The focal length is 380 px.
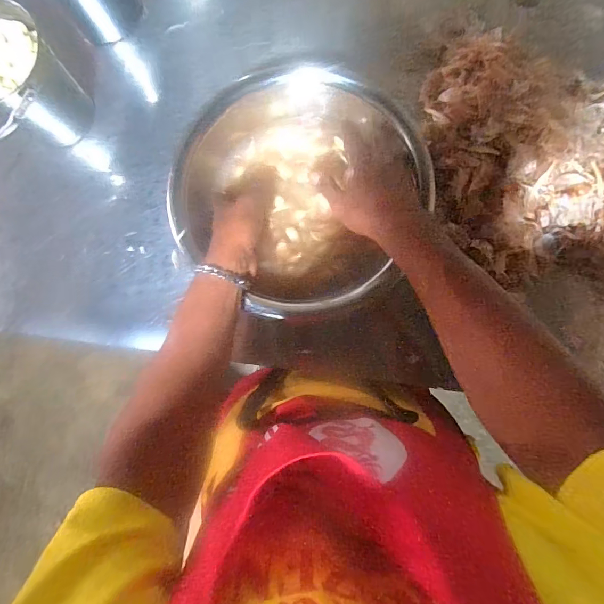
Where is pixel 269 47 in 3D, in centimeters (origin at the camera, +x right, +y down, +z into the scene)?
(-5.2, -38.9, 57.1)

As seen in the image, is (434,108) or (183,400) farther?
(434,108)

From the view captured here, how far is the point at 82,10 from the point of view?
19.85 inches

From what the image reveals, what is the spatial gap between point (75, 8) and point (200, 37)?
171 mm

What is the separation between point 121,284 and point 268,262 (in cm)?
22.2

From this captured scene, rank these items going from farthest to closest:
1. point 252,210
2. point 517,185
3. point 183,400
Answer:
point 517,185 → point 252,210 → point 183,400

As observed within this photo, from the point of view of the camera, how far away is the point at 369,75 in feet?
1.814

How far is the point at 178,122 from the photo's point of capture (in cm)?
56.8

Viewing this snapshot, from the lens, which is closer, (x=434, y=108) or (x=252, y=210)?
(x=252, y=210)

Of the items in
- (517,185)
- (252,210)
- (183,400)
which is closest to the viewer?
(183,400)

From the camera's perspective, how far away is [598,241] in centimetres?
49.0

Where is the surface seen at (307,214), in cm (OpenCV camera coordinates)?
(0.5, -11.3, 48.7)

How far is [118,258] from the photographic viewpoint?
20.65 inches

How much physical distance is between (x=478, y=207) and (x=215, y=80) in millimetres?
429

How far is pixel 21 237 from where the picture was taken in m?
0.531

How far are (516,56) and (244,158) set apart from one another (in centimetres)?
36.7

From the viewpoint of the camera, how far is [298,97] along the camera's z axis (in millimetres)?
498

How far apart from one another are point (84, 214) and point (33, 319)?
169mm

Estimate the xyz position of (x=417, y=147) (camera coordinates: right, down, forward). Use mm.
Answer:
(126, -171, 426)

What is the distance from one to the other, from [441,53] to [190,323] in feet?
1.603

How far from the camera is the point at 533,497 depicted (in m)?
0.276

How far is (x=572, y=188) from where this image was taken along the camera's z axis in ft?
1.539

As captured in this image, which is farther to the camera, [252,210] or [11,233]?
[11,233]
